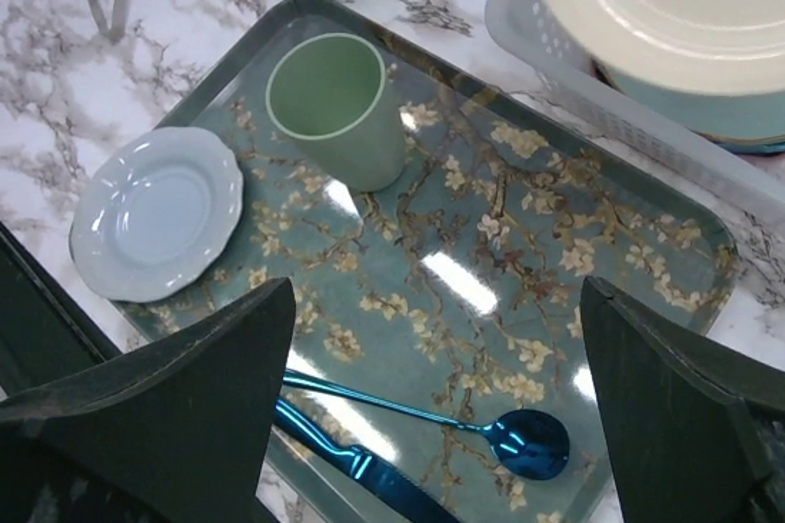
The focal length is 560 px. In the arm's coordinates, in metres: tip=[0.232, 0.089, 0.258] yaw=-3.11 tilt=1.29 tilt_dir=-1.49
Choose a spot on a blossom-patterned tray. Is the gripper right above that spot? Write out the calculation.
Blossom-patterned tray: pixel (436, 282)
Going straight down, the gripper lands at: (505, 392)
Error right in the picture ~ -0.045 m
Error up in the picture ~ 0.076 m
Picture right, in the arm's axes = (cos(yaw), sin(yaw)) = (cos(-3.11), sin(-3.11)) = (-1.000, -0.032)
Picture up, in the arm's axes = (-sin(yaw), cos(yaw)) = (0.032, -1.000)
Move = error right * picture right + error up * picture up = -0.045 * (-1.000, -0.032) + 0.076 * (0.032, -1.000) = (0.047, -0.075) m
New position = tip + move = (0.232, 0.089) + (0.047, -0.075) = (0.279, 0.014) m
Length of the move = sqrt(0.047**2 + (-0.075)**2) = 0.089 m
Lined up (within 0.02 m)? 0.089 >= 0.02, so no
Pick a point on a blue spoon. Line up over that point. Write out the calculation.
Blue spoon: pixel (529, 439)
Going straight down, the gripper lands at: (505, 392)
Error right in the picture ~ 0.016 m
Error up in the picture ~ -0.030 m
Picture right, in the arm's axes = (cos(yaw), sin(yaw)) = (cos(-3.11), sin(-3.11)) = (-1.000, -0.032)
Picture up, in the arm's axes = (-sin(yaw), cos(yaw)) = (0.032, -1.000)
Move = error right * picture right + error up * picture up = 0.016 * (-1.000, -0.032) + (-0.030) * (0.032, -1.000) = (-0.017, 0.029) m
New position = tip + move = (0.232, 0.089) + (-0.017, 0.029) = (0.215, 0.118) m
Length of the move = sqrt((-0.017)**2 + 0.029**2) = 0.034 m
Lined up to begin with (within 0.02 m)? 0.034 >= 0.02, so no
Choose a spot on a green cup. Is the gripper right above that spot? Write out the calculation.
Green cup: pixel (332, 100)
Going straight down, the gripper lands at: (505, 392)
Error right in the picture ~ -0.110 m
Error up in the picture ~ 0.196 m
Picture right, in the arm's axes = (cos(yaw), sin(yaw)) = (cos(-3.11), sin(-3.11)) = (-1.000, -0.032)
Picture up, in the arm's axes = (-sin(yaw), cos(yaw)) = (0.032, -1.000)
Move = error right * picture right + error up * picture up = -0.110 * (-1.000, -0.032) + 0.196 * (0.032, -1.000) = (0.116, -0.192) m
New position = tip + move = (0.232, 0.089) + (0.116, -0.192) = (0.348, -0.103) m
Length of the move = sqrt(0.116**2 + (-0.192)**2) = 0.224 m
Lined up (within 0.02 m)? 0.224 >= 0.02, so no
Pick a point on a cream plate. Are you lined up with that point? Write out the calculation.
Cream plate: pixel (158, 213)
Going straight down, the gripper lands at: (505, 392)
Error right in the picture ~ -0.273 m
Error up in the picture ~ 0.144 m
Picture right, in the arm's axes = (cos(yaw), sin(yaw)) = (cos(-3.11), sin(-3.11)) = (-1.000, -0.032)
Picture up, in the arm's axes = (-sin(yaw), cos(yaw)) = (0.032, -1.000)
Move = error right * picture right + error up * picture up = -0.273 * (-1.000, -0.032) + 0.144 * (0.032, -1.000) = (0.278, -0.135) m
New position = tip + move = (0.232, 0.089) + (0.278, -0.135) = (0.510, -0.046) m
Length of the move = sqrt(0.278**2 + (-0.135)**2) = 0.309 m
Lined up (within 0.02 m)? 0.309 >= 0.02, so no
